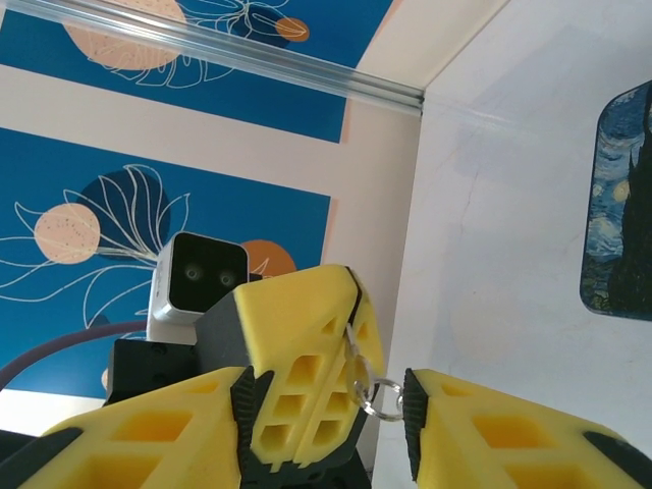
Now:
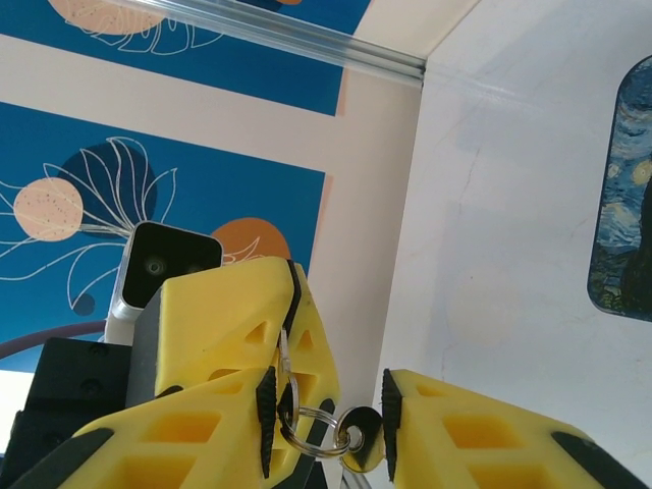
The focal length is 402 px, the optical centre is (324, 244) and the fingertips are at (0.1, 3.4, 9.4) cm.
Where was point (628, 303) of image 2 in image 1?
[614, 303]
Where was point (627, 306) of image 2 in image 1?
[613, 306]
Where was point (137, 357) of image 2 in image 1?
[209, 351]
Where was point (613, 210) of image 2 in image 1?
[599, 224]
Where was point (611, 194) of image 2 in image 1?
[596, 210]
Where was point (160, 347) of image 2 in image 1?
[248, 341]
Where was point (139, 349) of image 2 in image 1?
[211, 345]
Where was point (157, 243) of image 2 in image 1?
[194, 252]
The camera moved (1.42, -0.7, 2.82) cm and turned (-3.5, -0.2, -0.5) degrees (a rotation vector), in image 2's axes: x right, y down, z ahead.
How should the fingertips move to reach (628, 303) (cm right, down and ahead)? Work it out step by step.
In image 1: (614, 303)
Lens distortion: small
Without the rotation = (614, 303) rotated by (3.5, 0.2, 0.5) degrees = (614, 281)
Shift in y = 281 - 303 = -22 px
Pixels from centre = 281 - 244 = 37 px
Depth = (focal length · move down - pixels from centre · move ahead) / shift = (402 · (-0.7) - 37 · 2.82) / (-22) = (-281.4 - 104.34) / (-22) = -385.74 / (-22) = 17.5 cm
Right of the camera ≈ 13.4 cm
Down from the camera ≈ 2.6 cm
Offset = (right, down, depth) - fingertips = (13.4, 2.6, 17.5) - (0.1, 3.4, 9.4) = (13.3, -0.8, 8.1) cm
Between the fingers? no
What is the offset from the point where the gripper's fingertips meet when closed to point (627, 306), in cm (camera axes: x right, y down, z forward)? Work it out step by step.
In image 1: (613, 306)
Lens distortion: small
Without the rotation = (613, 306) rotated by (3.5, 0.2, 0.5) degrees = (612, 284)
Shift in y = 284 - 306 = -22 px
Pixels from centre = 284 - 244 = 40 px
Depth = (focal length · move down - pixels from centre · move ahead) / shift = (402 · (-0.7) - 40 · 2.82) / (-22) = (-281.4 - 112.8) / (-22) = -394.2 / (-22) = 17.9 cm
Right of the camera ≈ 13.7 cm
Down from the camera ≈ 2.8 cm
Offset = (right, down, depth) - fingertips = (13.7, 2.8, 17.9) - (0.1, 3.4, 9.4) = (13.6, -0.6, 8.5) cm
Between the fingers? no
